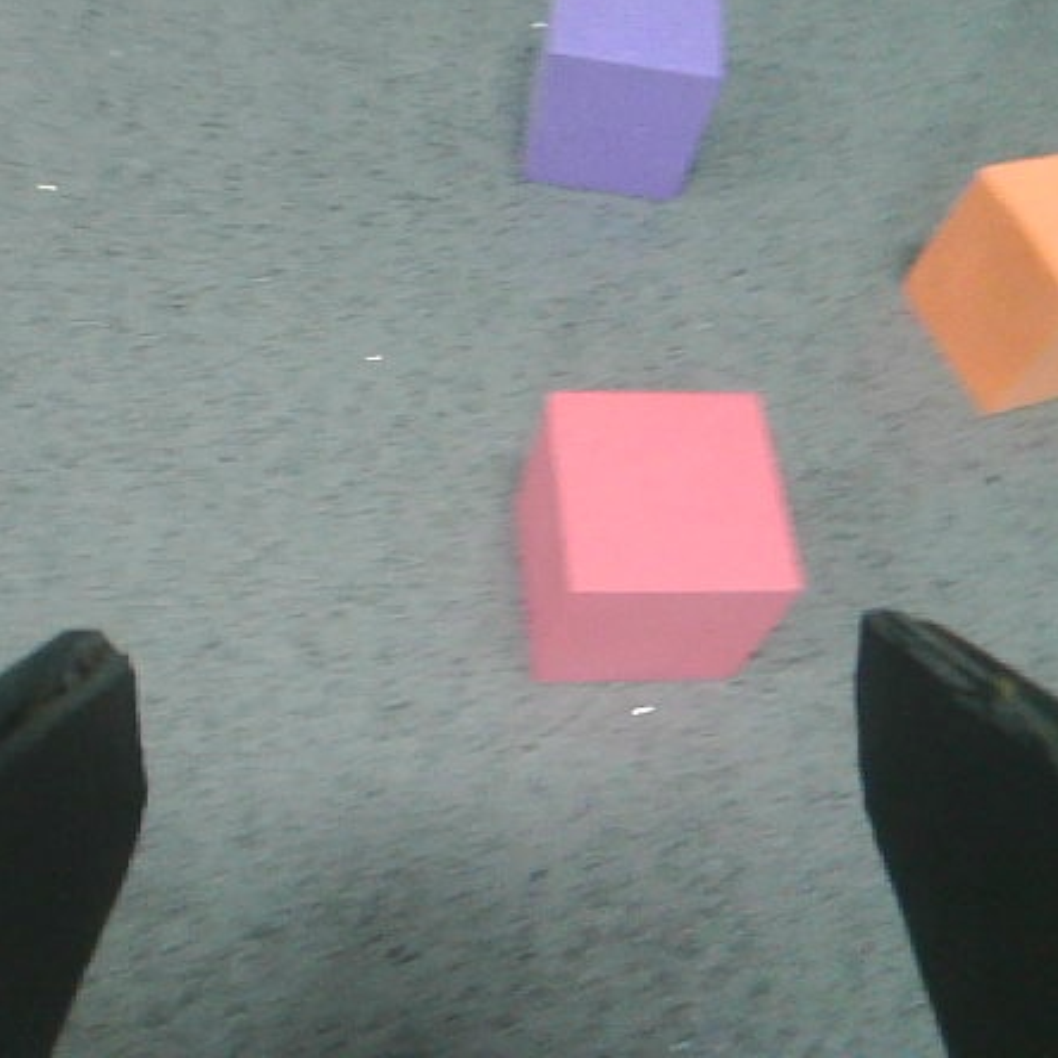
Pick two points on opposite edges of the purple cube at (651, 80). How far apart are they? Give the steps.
Real size ≈ 6.2 cm
Endpoints: (542, 62), (718, 92)
Size in pixels = √((718 - 542)² + (92 - 62)²) = 179 px
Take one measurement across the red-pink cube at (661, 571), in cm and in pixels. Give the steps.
Real size ≈ 8.1 cm
Endpoints: (661, 394), (661, 677)
Size in pixels = 677 - 394 = 283 px
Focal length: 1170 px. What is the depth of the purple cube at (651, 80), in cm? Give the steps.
Distance from the camera = focal length · real size / size in pixels = 1170 · 6.2 / 179 = 40.5 cm
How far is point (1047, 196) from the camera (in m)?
0.39
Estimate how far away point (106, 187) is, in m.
0.42
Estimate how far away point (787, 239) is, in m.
0.45
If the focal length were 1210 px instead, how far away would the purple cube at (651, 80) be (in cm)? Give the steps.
Distance from the camera = focal length · real size / size in pixels = 1210 · 6.2 / 179 = 41.9 cm
